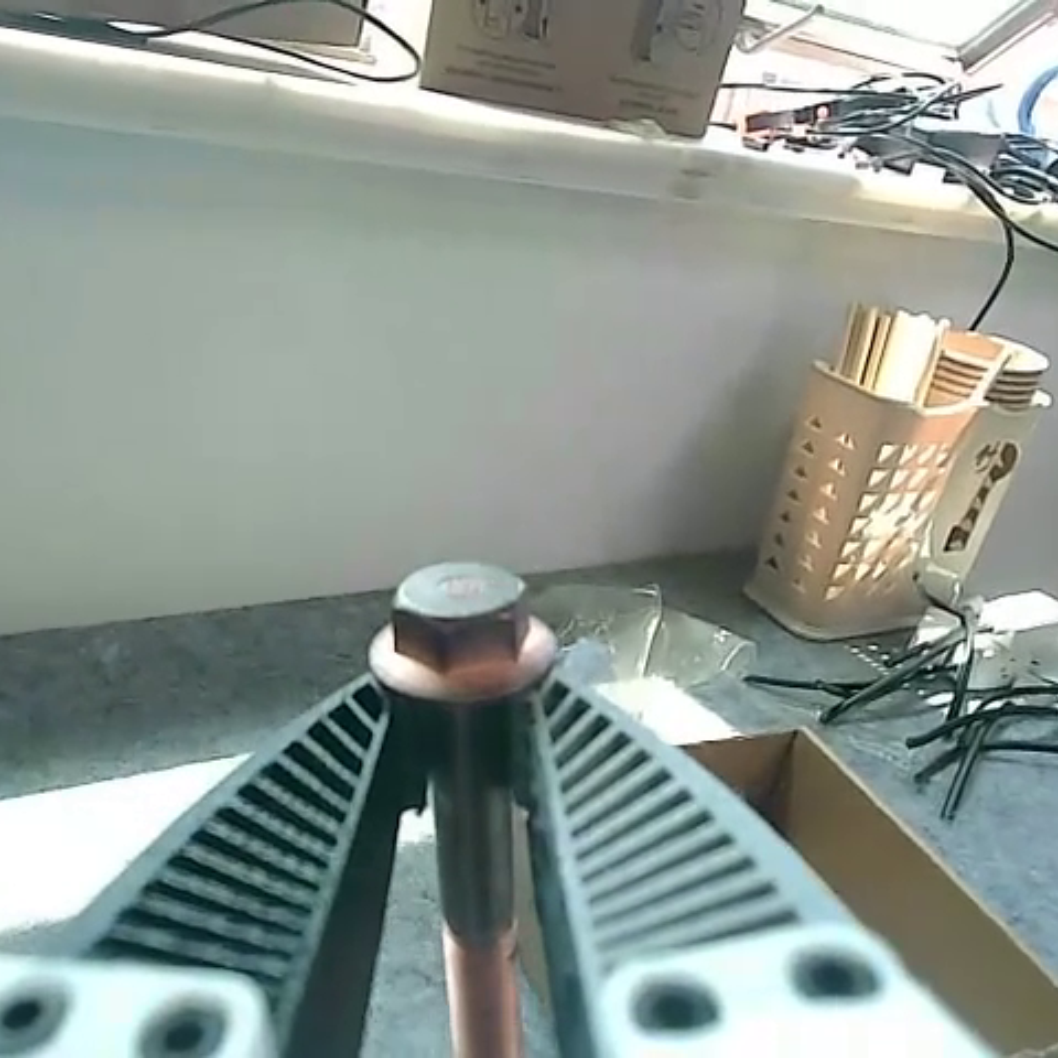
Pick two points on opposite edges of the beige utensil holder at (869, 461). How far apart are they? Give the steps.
Physical span ≈ 15.4 cm
Opposite edges: (823, 637), (890, 399)
Apparent span = sqrt((890 - 823)^2 + (637 - 399)^2) = 247 px
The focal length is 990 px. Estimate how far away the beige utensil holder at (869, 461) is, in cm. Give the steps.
Depth = focal length * physical span / apparent span = 990 * 15.4 / 247 = 61.7 cm
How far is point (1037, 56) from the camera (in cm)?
119.5
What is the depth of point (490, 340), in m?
0.541
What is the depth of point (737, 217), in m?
0.578
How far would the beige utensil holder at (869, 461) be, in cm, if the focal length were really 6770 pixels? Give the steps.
Depth = focal length * physical span / apparent span = 6770 * 15.4 / 247 = 422.1 cm
